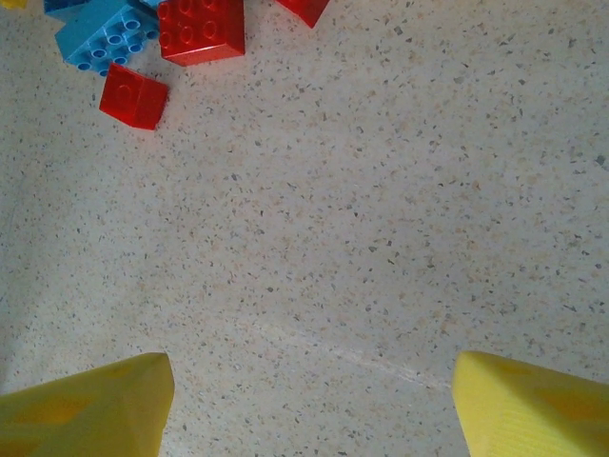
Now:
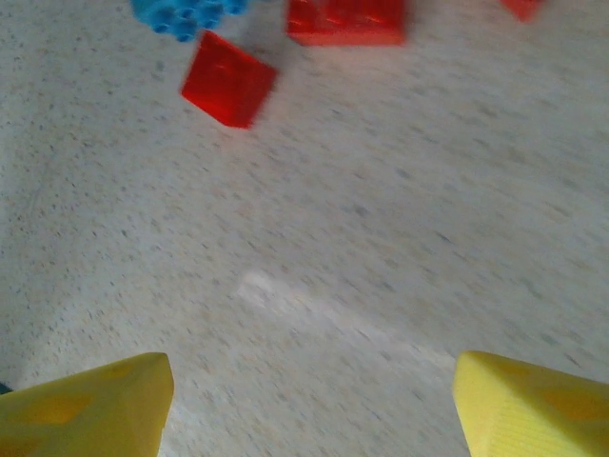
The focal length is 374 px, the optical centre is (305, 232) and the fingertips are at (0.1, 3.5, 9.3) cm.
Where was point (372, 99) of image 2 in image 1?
[230, 95]
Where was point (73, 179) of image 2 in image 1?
[39, 194]
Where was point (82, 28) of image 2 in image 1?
[39, 78]
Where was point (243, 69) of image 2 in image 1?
[138, 85]
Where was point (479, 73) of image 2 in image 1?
[291, 65]
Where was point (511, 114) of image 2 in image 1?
[314, 89]
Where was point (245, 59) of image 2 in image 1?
[139, 78]
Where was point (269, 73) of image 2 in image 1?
[163, 88]
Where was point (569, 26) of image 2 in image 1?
[335, 25]
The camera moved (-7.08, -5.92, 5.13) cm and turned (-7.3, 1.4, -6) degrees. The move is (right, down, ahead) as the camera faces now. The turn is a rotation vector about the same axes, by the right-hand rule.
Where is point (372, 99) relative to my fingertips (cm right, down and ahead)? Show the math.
In image 1: (230, 95)
Lens distortion: small
Without the rotation = (230, 95) rotated by (7.3, -1.4, 6) degrees = (234, 29)
Parallax in x = 234 - 372 = -138 px
Pixels from centre = 234 - 305 = -71 px
Depth = (focal length · move right - pixels from centre · move ahead) / parallax = (374 · (-7.08) - (-71) · 5.13) / (-138) = (-2647.92 - (-364.23)) / (-138) = -2283.69 / (-138) = 16.5 cm
Right of the camera = (x - centre x) · depth / focal length = (372 - 305) · 16.5 / 374 = 3.0 cm
Down from the camera = (y - centre y) · depth / focal length = (99 - 232) · 16.5 / 374 = -5.9 cm
From the fingertips = (right, down, depth) - fingertips = (3.0, -5.9, 16.5) - (0.1, 3.5, 9.3) = (2.9, -9.4, 7.2) cm
Between the fingers? no
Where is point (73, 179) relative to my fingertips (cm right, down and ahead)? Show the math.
In image 1: (39, 194)
Lens distortion: small
Without the rotation = (39, 194) rotated by (7.3, -1.4, 6) degrees = (26, 114)
Parallax in y = 114 - 179 = -65 px
Pixels from centre = 114 - 232 = -118 px
Depth = (focal length · move down - pixels from centre · move ahead) / parallax = (374 · (-5.92) - (-118) · 5.13) / (-65) = (-2214.08 - (-605.34)) / (-65) = -1608.74 / (-65) = 24.7 cm
Right of the camera ≈ -15.6 cm
Down from the camera ≈ -3.5 cm
From the fingertips = (right, down, depth) - fingertips = (-15.6, -3.5, 24.7) - (0.1, 3.5, 9.3) = (-15.7, -7.0, 15.4) cm
Between the fingers? no
